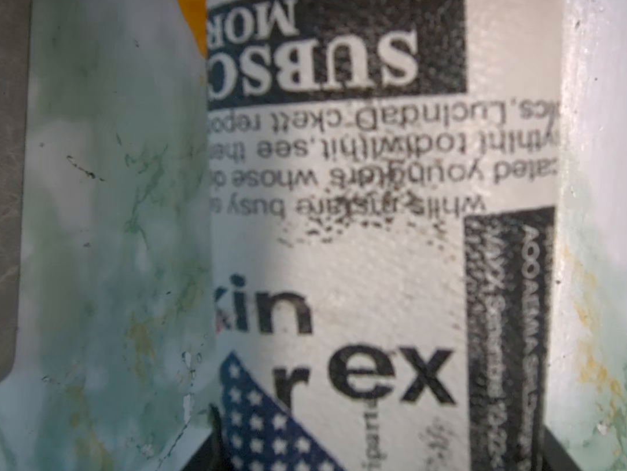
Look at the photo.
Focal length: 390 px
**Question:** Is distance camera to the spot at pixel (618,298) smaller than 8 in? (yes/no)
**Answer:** Yes

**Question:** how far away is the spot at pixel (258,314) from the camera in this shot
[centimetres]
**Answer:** Approximately 6.6 cm

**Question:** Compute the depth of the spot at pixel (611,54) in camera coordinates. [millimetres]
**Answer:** Approximately 115 mm

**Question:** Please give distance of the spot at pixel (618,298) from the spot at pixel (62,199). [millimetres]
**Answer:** Approximately 204 mm

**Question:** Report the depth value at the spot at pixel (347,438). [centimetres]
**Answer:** Approximately 6.6 cm

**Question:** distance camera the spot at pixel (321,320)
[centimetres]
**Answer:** Approximately 6.3 cm

